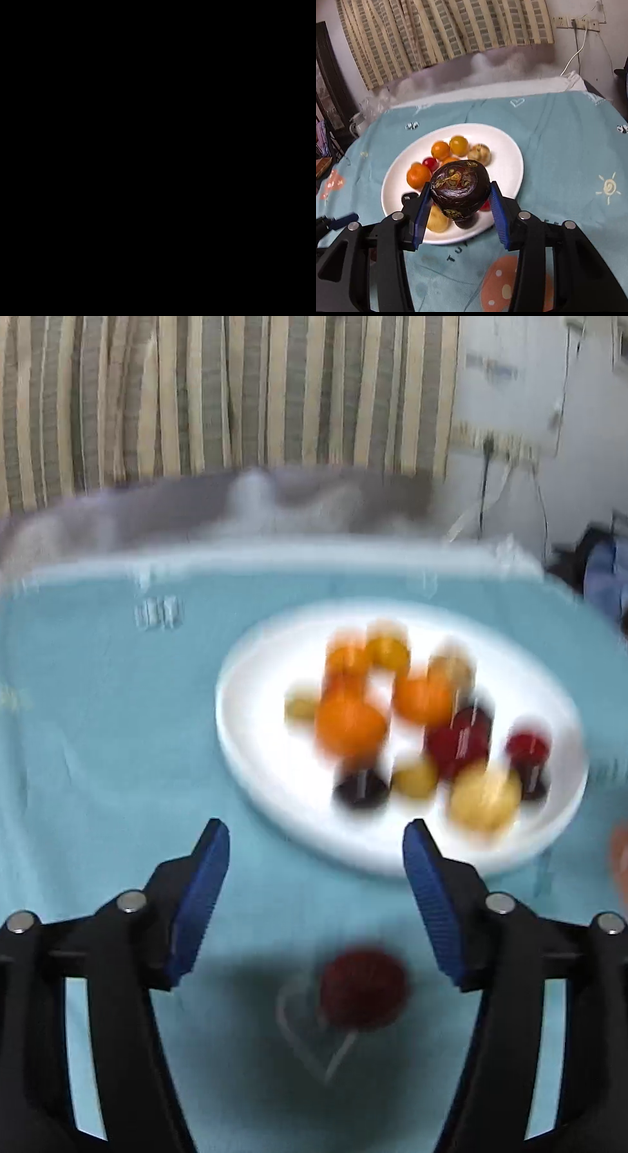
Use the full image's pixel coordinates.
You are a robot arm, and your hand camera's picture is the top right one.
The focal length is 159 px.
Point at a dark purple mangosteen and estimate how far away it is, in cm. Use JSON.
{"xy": [460, 186], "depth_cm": 10.5}
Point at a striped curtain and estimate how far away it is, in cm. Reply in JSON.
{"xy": [438, 21], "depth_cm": 67.9}
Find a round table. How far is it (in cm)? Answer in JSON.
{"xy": [579, 157], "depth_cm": 20.9}
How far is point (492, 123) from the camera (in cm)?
37.1
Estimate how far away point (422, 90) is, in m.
1.16
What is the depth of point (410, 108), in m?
0.64
